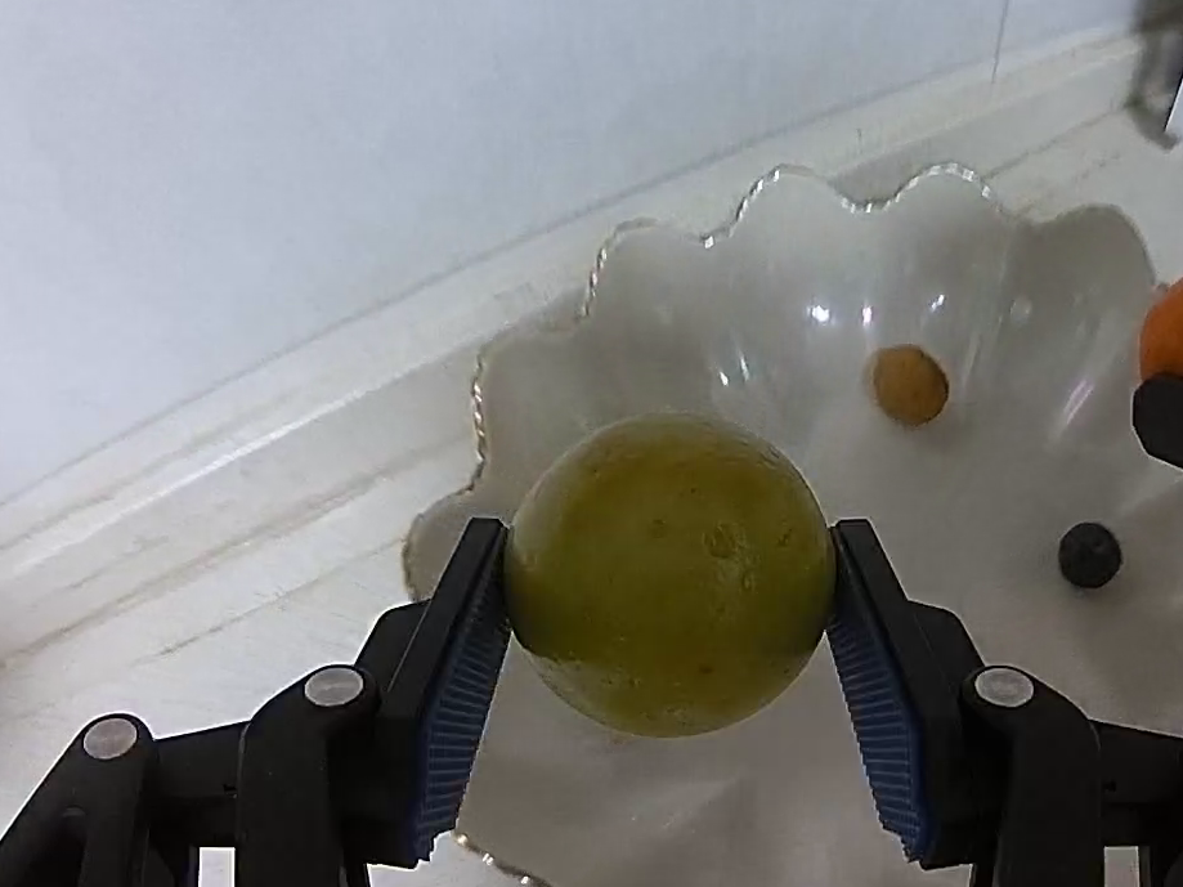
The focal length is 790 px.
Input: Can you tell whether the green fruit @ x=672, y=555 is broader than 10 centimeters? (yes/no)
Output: No.
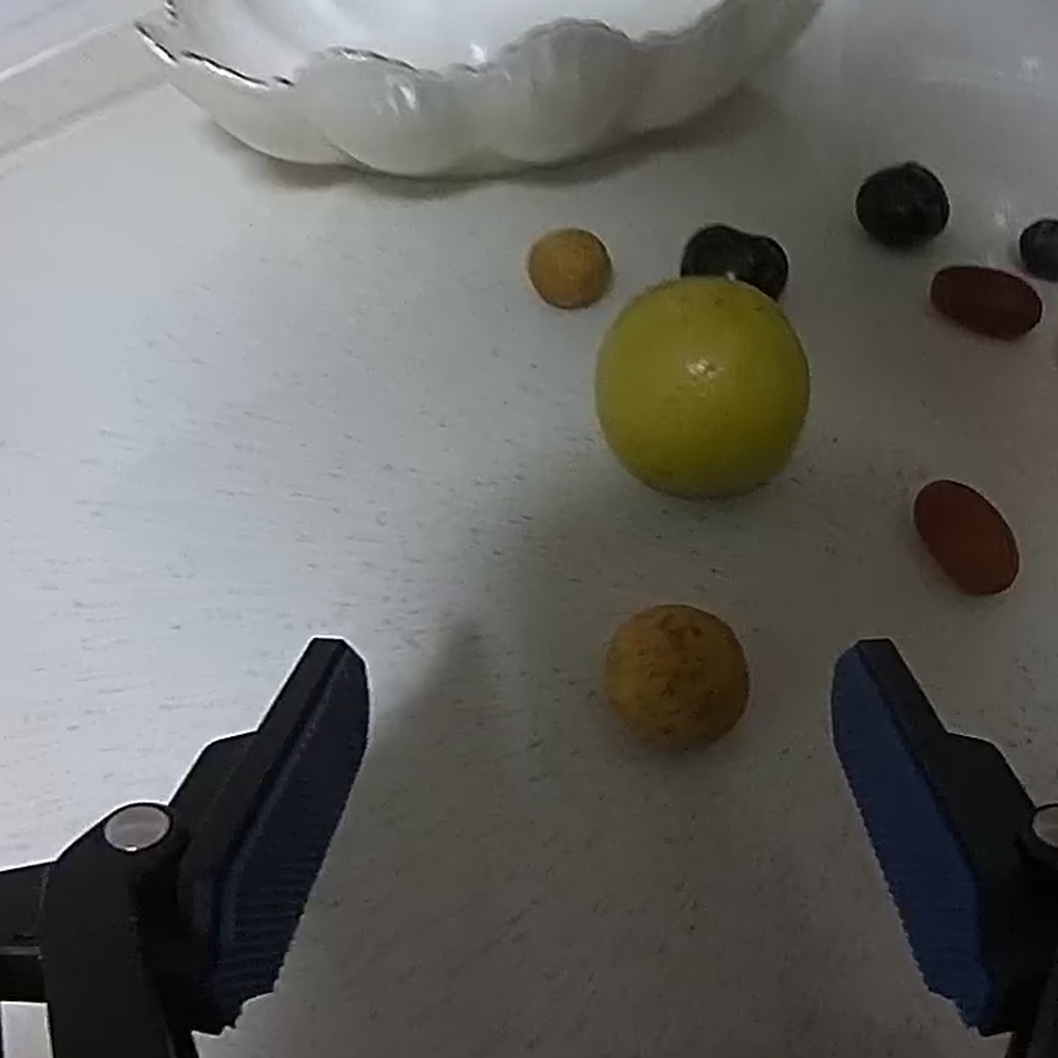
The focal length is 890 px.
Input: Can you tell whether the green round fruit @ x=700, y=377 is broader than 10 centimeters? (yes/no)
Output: No.
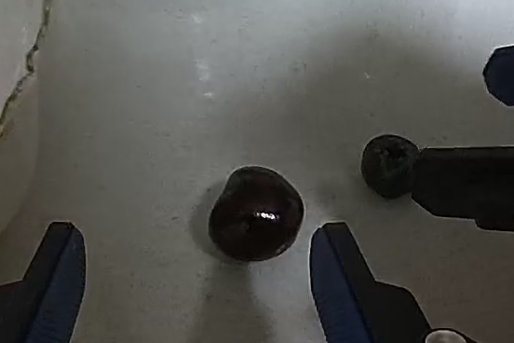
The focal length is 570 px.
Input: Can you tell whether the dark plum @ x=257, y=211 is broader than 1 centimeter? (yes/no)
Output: Yes.
